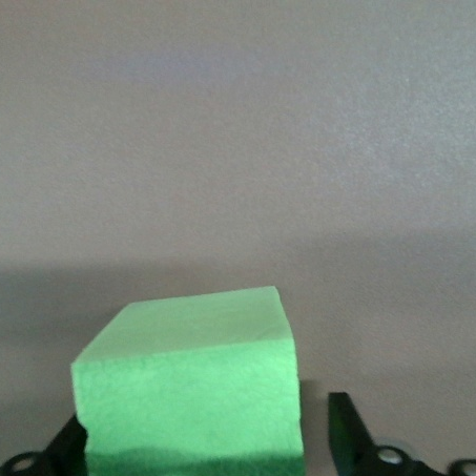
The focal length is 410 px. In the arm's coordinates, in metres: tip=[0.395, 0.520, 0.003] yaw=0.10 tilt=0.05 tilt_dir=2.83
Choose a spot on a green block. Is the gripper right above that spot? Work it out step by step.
Green block: at (186, 368)
Going straight down, the gripper lands at: (220, 401)
Error right in the image ≈ -0.004 m
Error up in the image ≈ 0.034 m
Image right, in the arm's axes = (cos(yaw), sin(yaw)) = (cos(0.10), sin(0.10)) = (0.995, 0.100)
Image up, in the arm's axes = (-sin(yaw), cos(yaw)) = (-0.100, 0.995)
Move = error right × image right + error up × image up = -0.004 × (0.995, 0.100) + 0.034 × (-0.100, 0.995) = (-0.007, 0.033) m
New position = tip + move = (0.395, 0.520) + (-0.007, 0.033) = (0.388, 0.553) m
Distance to move = √((-0.007)² + 0.033²) = 0.034 m
Lined up (within 0.02 m)? 0.034 ≥ 0.02, so no
